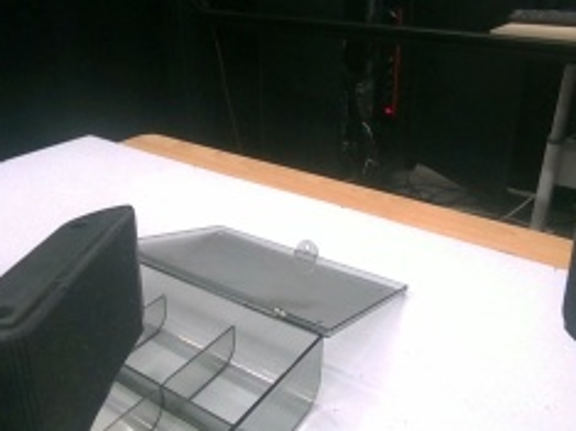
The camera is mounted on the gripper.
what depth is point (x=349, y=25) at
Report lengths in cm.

124.5

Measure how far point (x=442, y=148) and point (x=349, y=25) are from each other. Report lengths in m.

1.085

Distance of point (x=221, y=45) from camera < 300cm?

Yes

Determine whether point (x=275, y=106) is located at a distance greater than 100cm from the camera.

Yes

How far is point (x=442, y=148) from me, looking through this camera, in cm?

219.5

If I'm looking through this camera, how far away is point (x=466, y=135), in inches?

81.4

